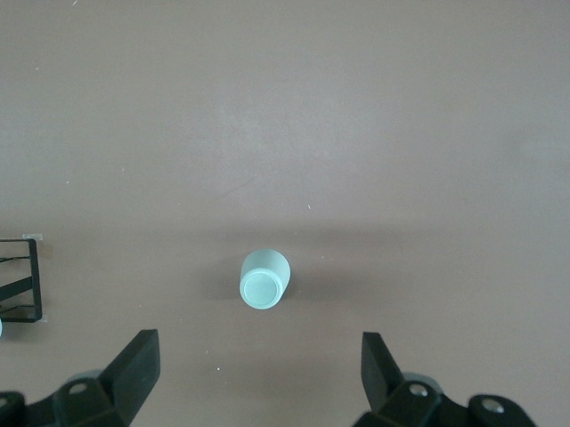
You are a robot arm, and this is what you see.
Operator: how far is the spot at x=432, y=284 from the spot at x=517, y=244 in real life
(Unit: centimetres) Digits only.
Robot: 14.3
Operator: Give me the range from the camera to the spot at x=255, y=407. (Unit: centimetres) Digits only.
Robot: 56.1
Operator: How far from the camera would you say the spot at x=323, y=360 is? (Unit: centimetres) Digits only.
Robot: 55.0
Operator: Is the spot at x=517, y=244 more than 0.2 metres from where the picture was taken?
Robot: yep
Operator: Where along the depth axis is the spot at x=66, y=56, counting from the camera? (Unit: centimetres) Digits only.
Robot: 50.4
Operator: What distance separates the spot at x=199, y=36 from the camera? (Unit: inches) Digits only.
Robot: 19.6
